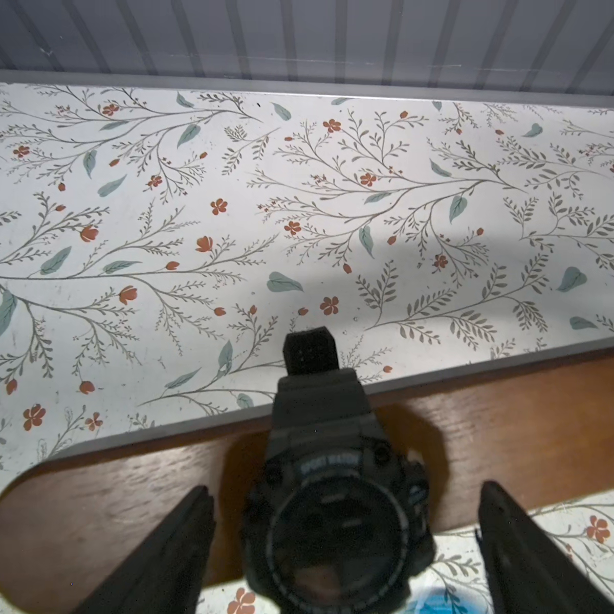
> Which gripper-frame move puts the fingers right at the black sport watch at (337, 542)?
0.1 cm left, 0.5 cm down, 0.8 cm back
